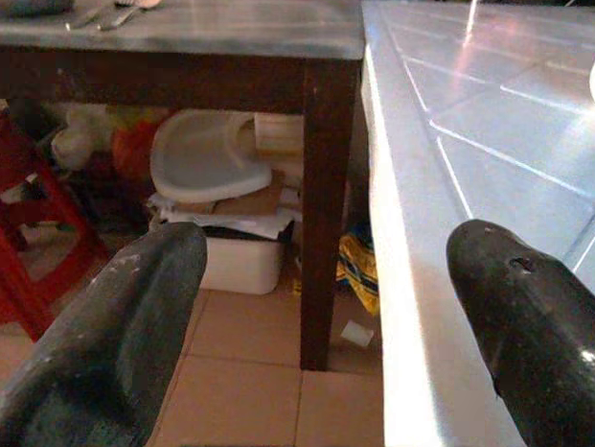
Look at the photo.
Ranking point 554,284 and point 383,36 by distance from the camera, which comes out farther? point 383,36
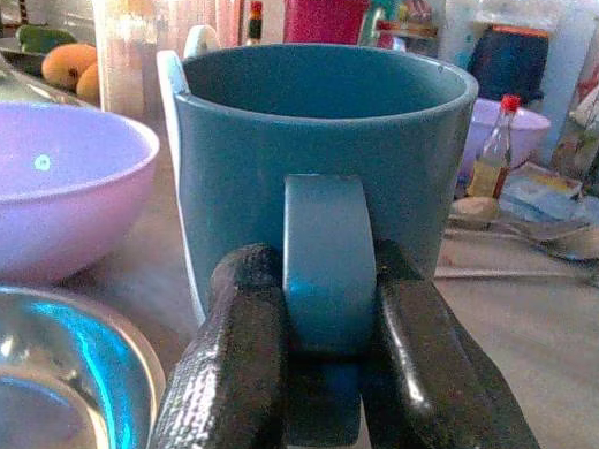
Ranking point 540,85 and point 591,405 by distance from the camera, which comes out farther? point 540,85
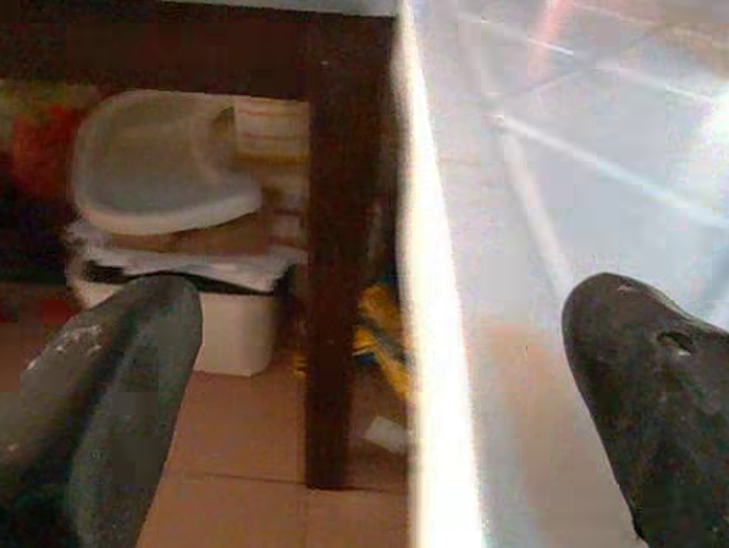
Ranking point 157,225 and point 326,202 by distance from the camera, which comes out farther? point 157,225
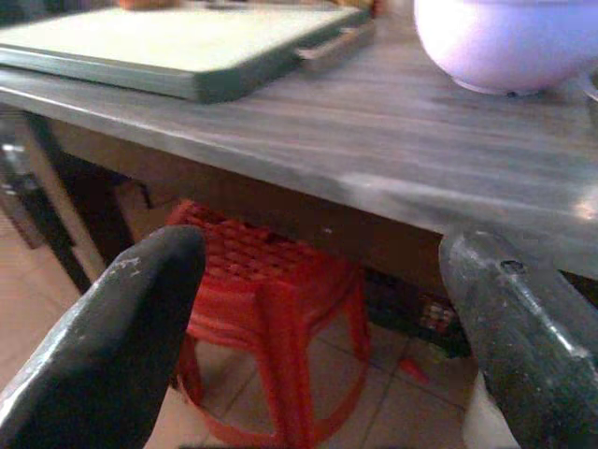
Ranking point 576,114 and point 358,50 by distance from the camera, which comes out farther? point 358,50
